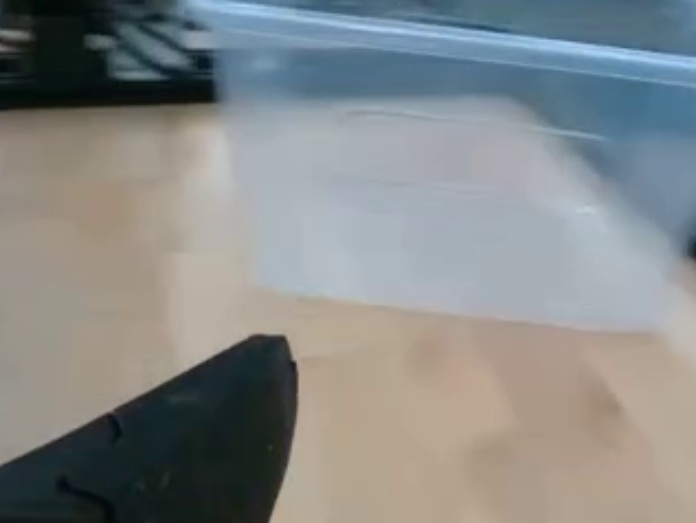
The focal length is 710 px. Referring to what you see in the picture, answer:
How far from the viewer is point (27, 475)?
0.066 meters

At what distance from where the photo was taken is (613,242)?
294mm

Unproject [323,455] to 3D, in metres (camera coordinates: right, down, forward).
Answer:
(-0.008, 0.077, 0.290)

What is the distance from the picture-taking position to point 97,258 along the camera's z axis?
0.399 meters

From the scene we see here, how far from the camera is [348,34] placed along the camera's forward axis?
260 mm

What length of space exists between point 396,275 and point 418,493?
0.326 ft

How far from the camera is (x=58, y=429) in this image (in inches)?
11.90

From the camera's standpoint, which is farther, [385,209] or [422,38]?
[385,209]

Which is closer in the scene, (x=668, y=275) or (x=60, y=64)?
(x=668, y=275)

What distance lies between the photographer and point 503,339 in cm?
34.7

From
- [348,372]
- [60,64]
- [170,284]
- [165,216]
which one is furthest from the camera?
[60,64]

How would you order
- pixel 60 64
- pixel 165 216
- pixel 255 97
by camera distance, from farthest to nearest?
pixel 60 64, pixel 165 216, pixel 255 97

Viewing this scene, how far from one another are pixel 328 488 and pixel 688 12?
298 millimetres

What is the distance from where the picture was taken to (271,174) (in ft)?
1.022

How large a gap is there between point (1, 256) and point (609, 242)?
30.9cm

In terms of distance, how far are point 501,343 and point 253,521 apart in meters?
0.267

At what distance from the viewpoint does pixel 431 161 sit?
11.10 inches

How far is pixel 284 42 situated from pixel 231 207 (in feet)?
0.614

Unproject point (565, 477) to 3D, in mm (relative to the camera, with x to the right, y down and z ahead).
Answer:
(88, 87, 278)

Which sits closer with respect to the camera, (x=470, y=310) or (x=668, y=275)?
(x=668, y=275)

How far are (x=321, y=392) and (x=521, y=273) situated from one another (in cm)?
10.2

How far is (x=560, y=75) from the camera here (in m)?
0.247

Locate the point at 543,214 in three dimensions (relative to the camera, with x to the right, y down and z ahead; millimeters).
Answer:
(82, -20, 289)
